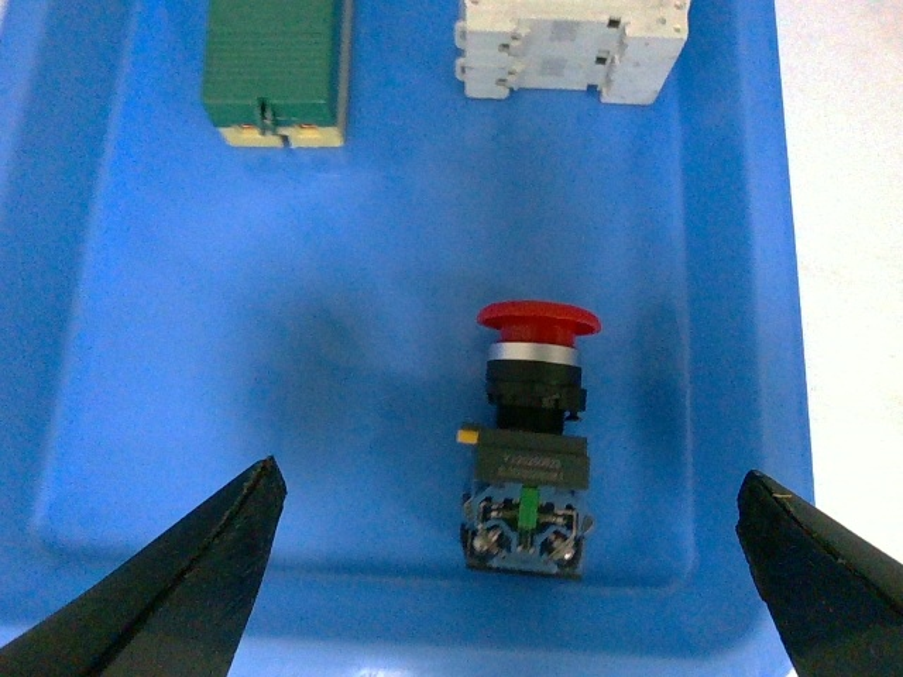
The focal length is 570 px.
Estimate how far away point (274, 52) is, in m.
0.186
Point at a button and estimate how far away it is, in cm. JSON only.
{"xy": [529, 425], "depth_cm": 15.8}
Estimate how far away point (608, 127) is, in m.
0.212
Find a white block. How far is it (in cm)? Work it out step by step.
Position in the image: (570, 51)
Edge pixels: (459, 52), (680, 52)
Apparent size = 680 − 459 = 221 px
Actual size ≈ 7.5 cm
Depth = focal length × actual size ÷ apparent size = 570 × 7.5 ÷ 221 = 19.3 cm
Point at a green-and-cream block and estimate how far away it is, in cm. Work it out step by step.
Position in the image: (275, 71)
Edge pixels: (203, 73), (347, 73)
Apparent size = 347 − 203 = 144 px
Actual size ≈ 4.8 cm
Depth = focal length × actual size ÷ apparent size = 570 × 4.8 ÷ 144 = 19.0 cm
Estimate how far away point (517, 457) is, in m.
0.154
